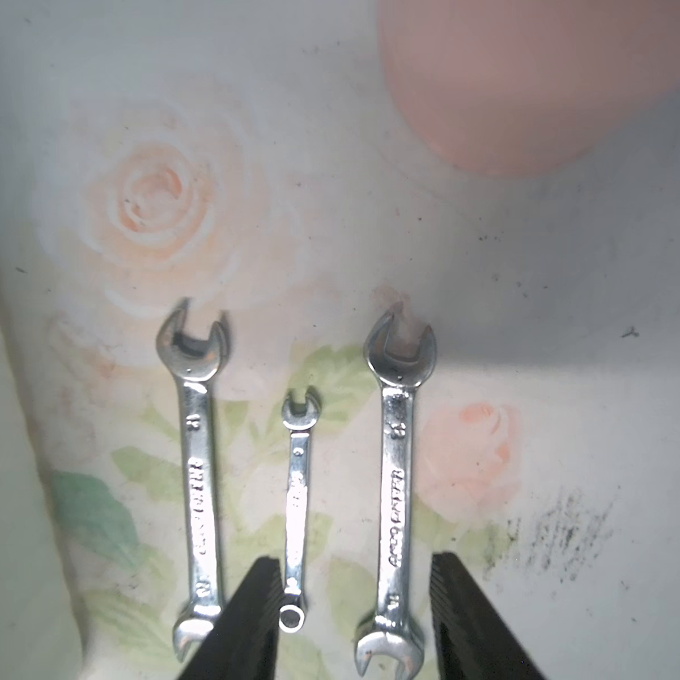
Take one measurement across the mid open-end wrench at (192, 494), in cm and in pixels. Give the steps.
Actual span ≈ 12.9 cm
Opposite edges: (192, 338), (192, 642)
Span in the image = 642 − 338 = 304 px
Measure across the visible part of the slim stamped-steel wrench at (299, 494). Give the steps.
Actual span ≈ 9.4 cm
Opposite edges: (298, 629), (300, 413)
Span in the image = √((300 − 298)² + (629 − 413)²) = 216 px
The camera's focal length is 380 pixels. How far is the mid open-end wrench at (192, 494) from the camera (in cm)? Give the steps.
Distance = focal length × actual span ÷ span in the image = 380 × 12.9 ÷ 304 = 16.1 cm
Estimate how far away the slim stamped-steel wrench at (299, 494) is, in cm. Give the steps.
Distance = focal length × actual span ÷ span in the image = 380 × 9.4 ÷ 216 = 16.5 cm
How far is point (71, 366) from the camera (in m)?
0.157
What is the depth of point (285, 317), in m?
0.148
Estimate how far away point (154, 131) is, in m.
0.140
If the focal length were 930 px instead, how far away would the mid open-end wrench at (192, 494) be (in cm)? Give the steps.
Distance = focal length × actual span ÷ span in the image = 930 × 12.9 ÷ 304 = 39.5 cm
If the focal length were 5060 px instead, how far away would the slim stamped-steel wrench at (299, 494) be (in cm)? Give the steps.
Distance = focal length × actual span ÷ span in the image = 5060 × 9.4 ÷ 216 = 220.2 cm
